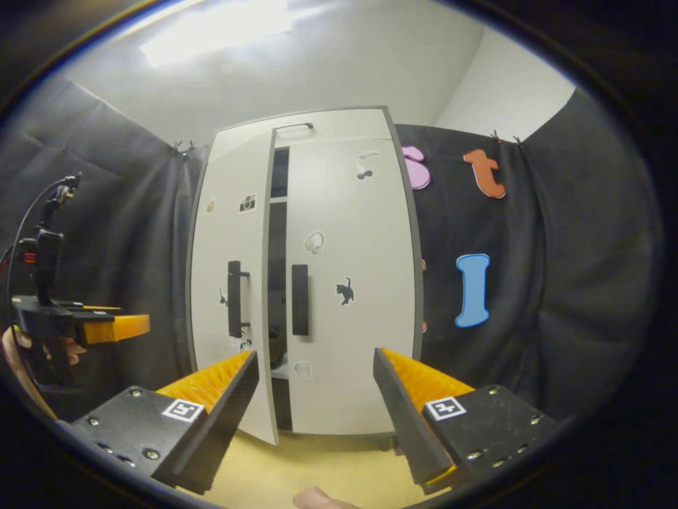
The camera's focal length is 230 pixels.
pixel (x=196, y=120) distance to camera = 110.4 centimetres
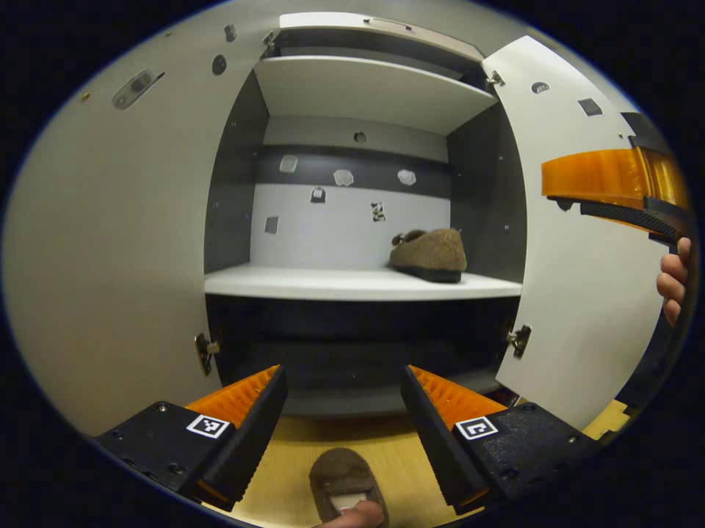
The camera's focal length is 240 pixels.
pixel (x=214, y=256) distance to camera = 30.2 centimetres
